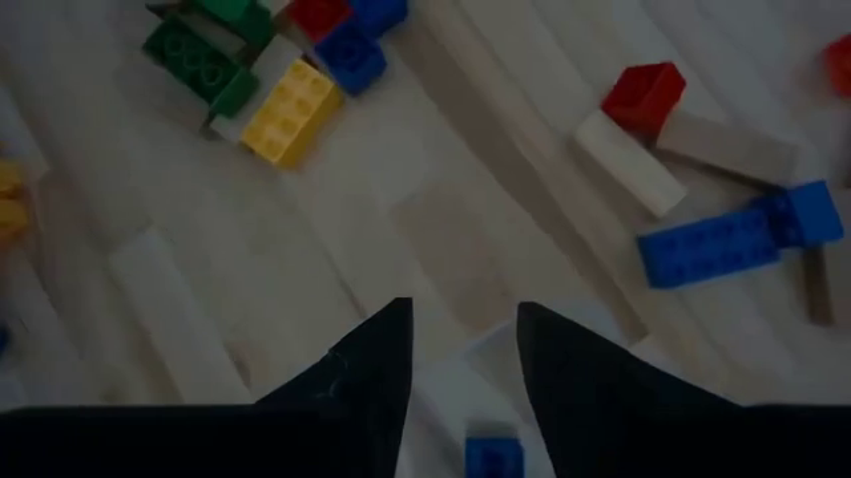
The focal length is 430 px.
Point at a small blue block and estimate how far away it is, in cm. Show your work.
Position in the image: (492, 453)
Opposite edges: (464, 458), (523, 458)
Apparent size = 523 − 464 = 59 px
True size ≈ 3.4 cm
Depth = focal length × true size / apparent size = 430 × 3.4 / 59 = 24.8 cm
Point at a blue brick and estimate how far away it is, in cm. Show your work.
Position in the image: (805, 221)
Opposite edges: (790, 188), (807, 246)
Apparent size = √((807 − 790)² + (246 − 188)²) = 60 px
True size ≈ 3.1 cm
Depth = focal length × true size / apparent size = 430 × 3.1 / 60 = 22.2 cm
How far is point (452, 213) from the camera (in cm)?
27.4
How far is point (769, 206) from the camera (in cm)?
23.5
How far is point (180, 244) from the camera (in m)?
0.291
